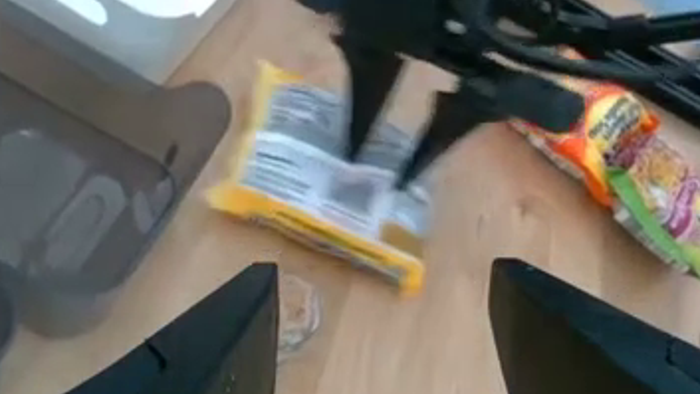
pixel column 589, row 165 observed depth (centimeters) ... 51.5
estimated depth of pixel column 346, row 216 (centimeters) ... 39.0
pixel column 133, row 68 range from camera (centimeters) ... 37.8
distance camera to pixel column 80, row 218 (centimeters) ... 35.1
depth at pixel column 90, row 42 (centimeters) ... 36.6
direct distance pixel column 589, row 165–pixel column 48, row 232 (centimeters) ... 39.6
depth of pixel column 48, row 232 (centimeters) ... 34.0
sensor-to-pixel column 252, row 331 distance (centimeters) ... 8.3
